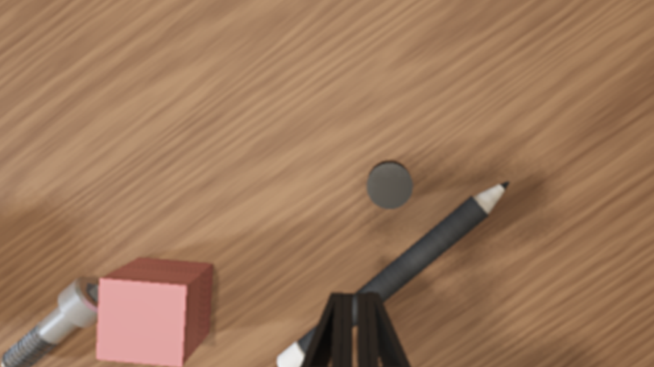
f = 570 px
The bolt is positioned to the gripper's left.
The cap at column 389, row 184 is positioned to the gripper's right.
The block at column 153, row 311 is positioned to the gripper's left.
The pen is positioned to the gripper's right.
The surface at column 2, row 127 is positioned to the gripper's left.
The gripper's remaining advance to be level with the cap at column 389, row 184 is 3.3 in.
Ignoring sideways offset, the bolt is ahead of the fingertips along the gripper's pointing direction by 3.1 in.
